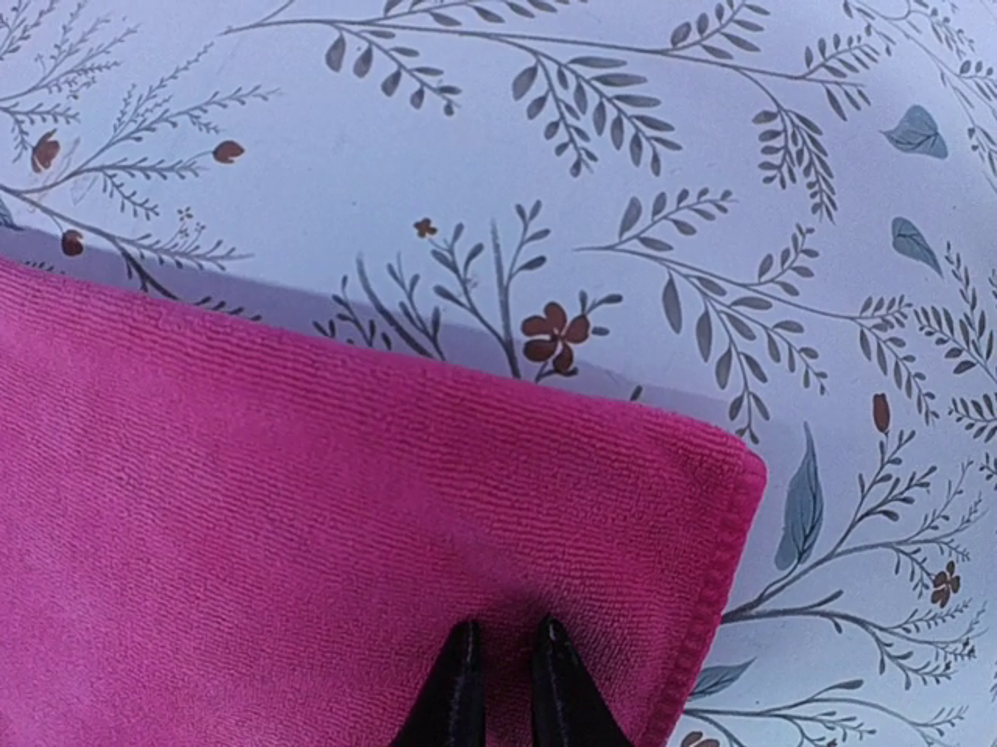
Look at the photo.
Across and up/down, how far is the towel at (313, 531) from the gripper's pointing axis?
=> Left by 36mm, up by 22mm.
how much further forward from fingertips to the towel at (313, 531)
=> 7mm.
